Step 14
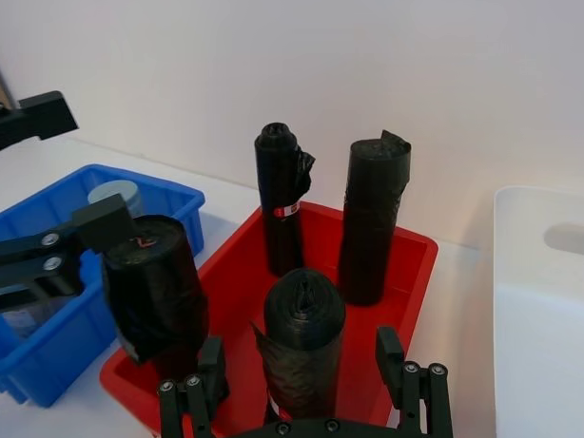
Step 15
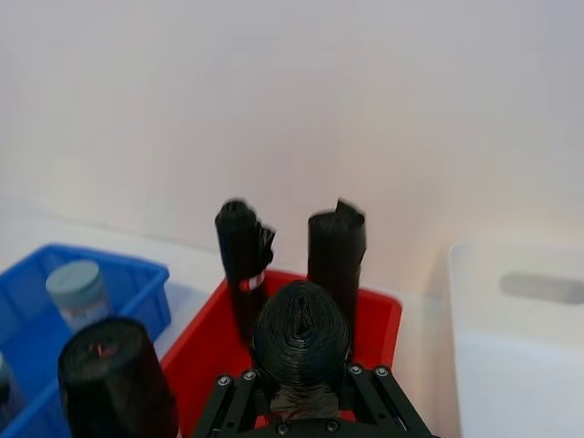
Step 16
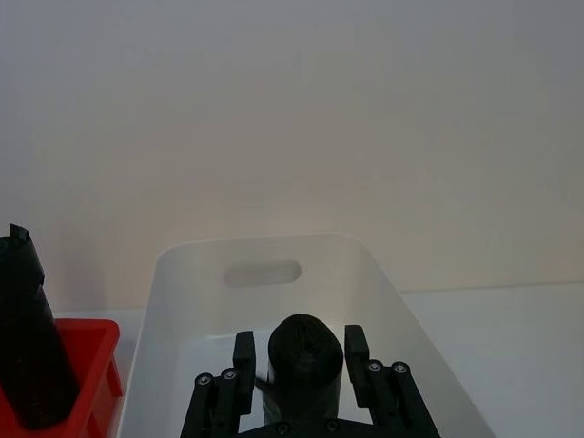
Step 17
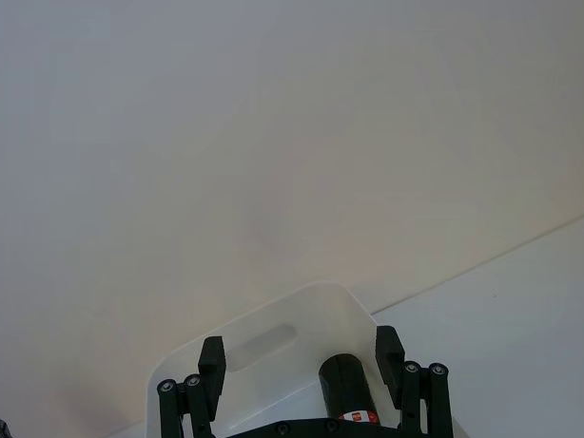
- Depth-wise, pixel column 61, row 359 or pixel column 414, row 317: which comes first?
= pixel column 61, row 359
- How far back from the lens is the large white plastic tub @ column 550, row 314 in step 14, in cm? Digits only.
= 35.5
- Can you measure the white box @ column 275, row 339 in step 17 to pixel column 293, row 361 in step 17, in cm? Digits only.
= 3.6
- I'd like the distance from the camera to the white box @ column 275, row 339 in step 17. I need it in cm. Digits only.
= 37.6
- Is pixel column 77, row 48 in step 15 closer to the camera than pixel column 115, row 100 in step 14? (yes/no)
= Yes.
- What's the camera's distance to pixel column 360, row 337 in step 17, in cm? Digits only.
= 36.5
